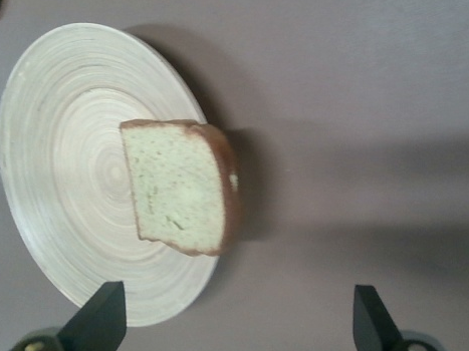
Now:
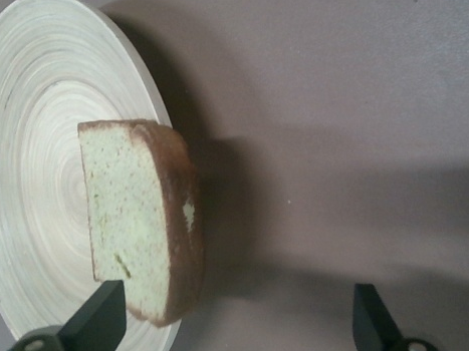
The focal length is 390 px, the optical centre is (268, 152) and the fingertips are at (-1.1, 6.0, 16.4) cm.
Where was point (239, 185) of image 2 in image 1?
[251, 161]
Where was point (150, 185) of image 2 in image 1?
[205, 164]
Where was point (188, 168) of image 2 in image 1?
[231, 152]
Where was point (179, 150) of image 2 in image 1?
[223, 140]
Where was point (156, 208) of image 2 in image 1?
[211, 179]
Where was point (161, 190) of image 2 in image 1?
[216, 166]
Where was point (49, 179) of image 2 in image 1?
[82, 166]
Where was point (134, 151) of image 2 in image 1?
[189, 143]
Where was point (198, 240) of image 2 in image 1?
[239, 197]
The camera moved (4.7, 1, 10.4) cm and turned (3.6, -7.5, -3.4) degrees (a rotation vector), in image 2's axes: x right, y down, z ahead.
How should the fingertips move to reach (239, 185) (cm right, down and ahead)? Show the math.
Same point in image 1: (251, 161)
Lens distortion: small
With the camera's turn undone = (251, 161) rotated by (-3.6, 7.5, 3.4) degrees = (301, 186)
Parallax in x = 301 − 239 = 62 px
Pixels from centre = 301 − 268 = 33 px
Depth = (focal length × move right − pixels from centre × move ahead) / parallax = (390 × 4.7 − 33 × 10.4) / 62 = (1833 − 343.2) / 62 = 1489.8 / 62 = 24.0 cm
Right of the camera = (x − centre x) × depth / focal length = (239 − 268) × 24.0 / 390 = -1.8 cm
Down from the camera = (y − centre y) × depth / focal length = (185 − 152) × 24.0 / 390 = 2.0 cm
Offset = (right, down, depth) − fingertips = (-1.8, 2.0, 24.0) − (-1.1, 6.0, 16.4) = (-0.7, -4.0, 7.6) cm
If I closed now, would that point be between the fingertips? no
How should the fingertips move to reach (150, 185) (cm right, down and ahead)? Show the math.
Same point in image 1: (205, 164)
Lens distortion: small
With the camera's turn undone = (205, 164) rotated by (-3.6, 7.5, 3.4) degrees = (255, 186)
Parallax in x = 255 − 150 = 105 px
Pixels from centre = 255 − 268 = -13 px
Depth = (focal length × move right − pixels from centre × move ahead) / parallax = (390 × 4.7 − (-13) × 10.4) / 105 = (1833 − (-135.2)) / 105 = 1968.2 / 105 = 18.7 cm
Right of the camera = (x − centre x) × depth / focal length = (150 − 268) × 18.7 / 390 = -5.7 cm
Down from the camera = (y − centre y) × depth / focal length = (185 − 152) × 18.7 / 390 = 1.6 cm
Offset = (right, down, depth) − fingertips = (-5.7, 1.6, 18.7) − (-1.1, 6.0, 16.4) = (-4.6, -4.4, 2.3) cm
If I closed now, would that point be between the fingertips? no
